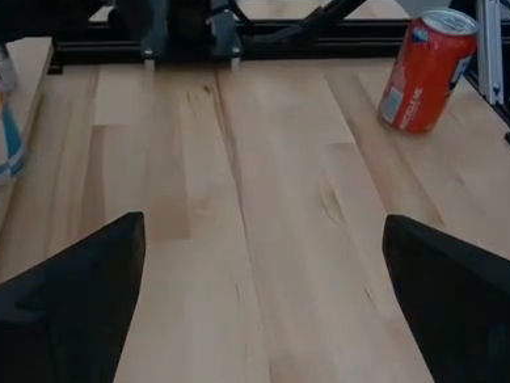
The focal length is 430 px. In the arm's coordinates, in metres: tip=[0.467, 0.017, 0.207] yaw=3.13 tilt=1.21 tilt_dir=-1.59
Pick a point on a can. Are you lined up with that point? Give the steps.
Can: at (439, 37)
Spot straight below the gripper: below the picture
Gap right in the picture ≈ 0.178 m
Gap up in the picture ≈ 0.304 m
Picture right, in the arm's axes = (cos(yaw), sin(yaw)) = (cos(3.13), sin(3.13)) = (-1.000, 0.012)
Picture up, in the arm's axes = (-sin(yaw), cos(yaw)) = (-0.012, -1.000)
Move = gap right · picture right + gap up · picture up = 0.178 · (-1.000, 0.012) + 0.304 · (-0.012, -1.000) = (-0.182, -0.302) m
Goal = tip + move = (0.467, 0.017) + (-0.182, -0.302) = (0.285, -0.285) m
Distance to move = √((-0.182)² + (-0.302)²) = 0.353 m
Lined up (within 0.02 m)? 0.353 ≥ 0.02, so no
